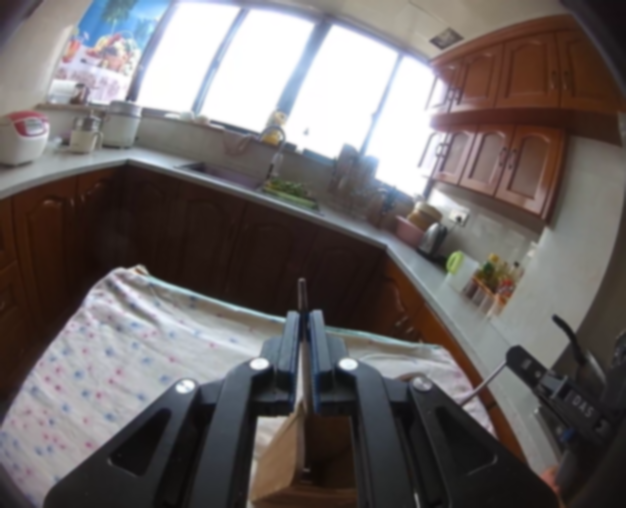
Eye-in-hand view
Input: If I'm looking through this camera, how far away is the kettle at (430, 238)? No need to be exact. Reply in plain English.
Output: That's 4 feet.
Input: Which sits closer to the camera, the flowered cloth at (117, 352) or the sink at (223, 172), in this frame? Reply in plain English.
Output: That's the flowered cloth.
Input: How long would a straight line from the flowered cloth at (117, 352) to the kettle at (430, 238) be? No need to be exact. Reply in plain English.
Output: I get 5 feet.
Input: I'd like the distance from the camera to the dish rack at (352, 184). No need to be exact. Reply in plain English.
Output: 5 feet.
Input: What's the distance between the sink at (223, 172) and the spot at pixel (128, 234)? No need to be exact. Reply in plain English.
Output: Straight line: 2 feet.
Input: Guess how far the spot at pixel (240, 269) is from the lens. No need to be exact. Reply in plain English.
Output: Looks like 4 feet.
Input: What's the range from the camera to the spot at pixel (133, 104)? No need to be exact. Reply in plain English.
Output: It's 3 feet away.
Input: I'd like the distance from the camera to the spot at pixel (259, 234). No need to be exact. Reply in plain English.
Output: The spot at pixel (259, 234) sits about 4 feet away.
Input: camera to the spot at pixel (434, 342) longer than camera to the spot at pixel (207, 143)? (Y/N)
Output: N
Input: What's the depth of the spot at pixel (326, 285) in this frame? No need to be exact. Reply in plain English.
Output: About 4 feet.
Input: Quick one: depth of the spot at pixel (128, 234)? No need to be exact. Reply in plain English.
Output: 4 feet, roughly.
